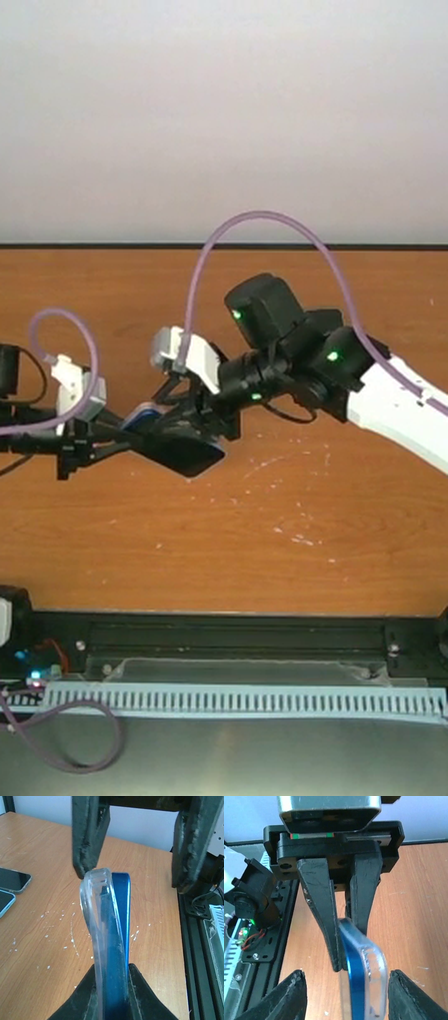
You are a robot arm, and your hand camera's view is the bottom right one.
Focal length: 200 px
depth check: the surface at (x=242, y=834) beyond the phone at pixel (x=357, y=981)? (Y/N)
Y
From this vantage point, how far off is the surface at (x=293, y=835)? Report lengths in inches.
approx. 5.3 in
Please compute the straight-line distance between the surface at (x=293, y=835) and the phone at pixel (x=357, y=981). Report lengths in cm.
approx. 10.2 cm
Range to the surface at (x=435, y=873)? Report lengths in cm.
approx. 46.8 cm
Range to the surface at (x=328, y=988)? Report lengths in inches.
approx. 14.1 in
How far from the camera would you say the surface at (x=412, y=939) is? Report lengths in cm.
approx. 38.3 cm
